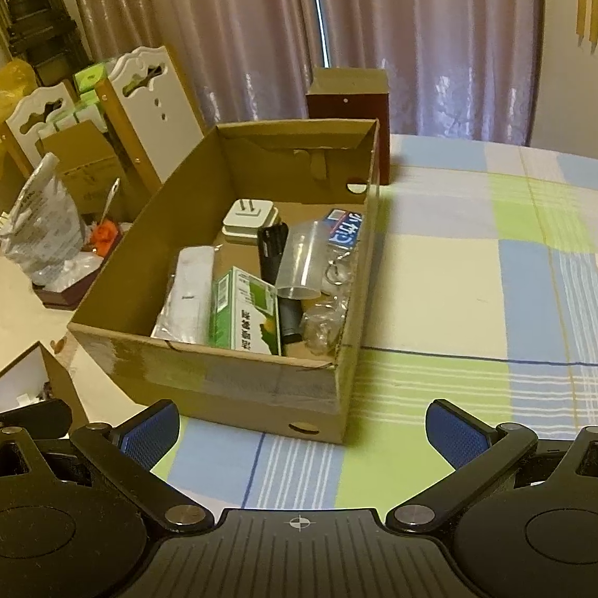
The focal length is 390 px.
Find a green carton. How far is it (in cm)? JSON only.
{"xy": [243, 316], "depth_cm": 34.1}
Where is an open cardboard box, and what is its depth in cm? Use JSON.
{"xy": [217, 381], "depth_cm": 26.2}
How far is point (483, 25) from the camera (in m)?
0.99
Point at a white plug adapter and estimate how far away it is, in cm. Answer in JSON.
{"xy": [248, 219], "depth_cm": 47.6}
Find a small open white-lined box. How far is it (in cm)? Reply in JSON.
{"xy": [19, 391], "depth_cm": 66.9}
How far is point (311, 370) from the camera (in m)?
0.22
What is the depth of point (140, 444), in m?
0.10
